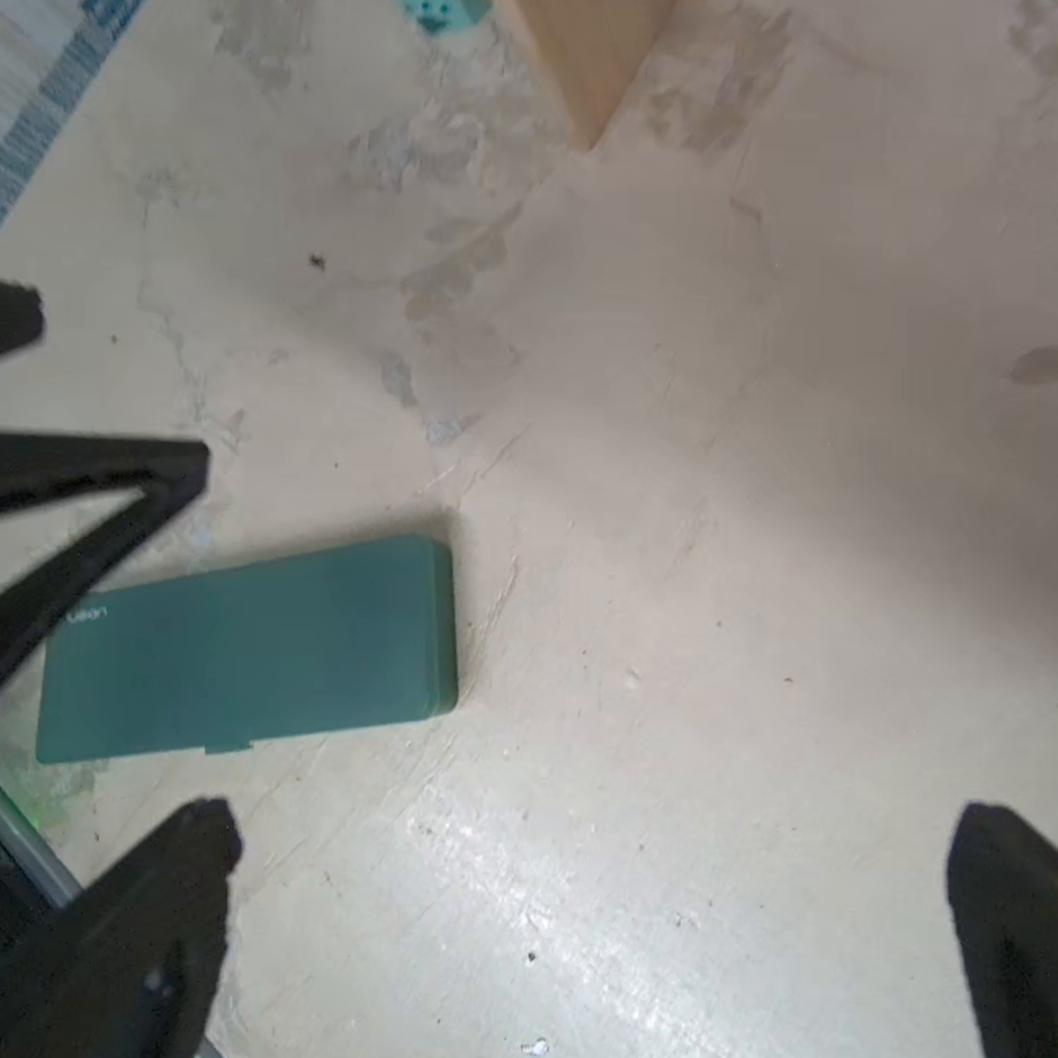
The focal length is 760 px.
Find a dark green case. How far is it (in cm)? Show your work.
Position in the image: (216, 661)
Edges: (229, 570), (256, 738)
Span in the image = √((256 − 229)² + (738 − 570)²) = 170 px
Actual span ≈ 6.8 cm
Distance = focal length × actual span / span in the image = 760 × 6.8 / 170 = 30.4 cm
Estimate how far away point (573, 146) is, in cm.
37.1
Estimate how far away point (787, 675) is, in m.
0.277
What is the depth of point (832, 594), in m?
0.280
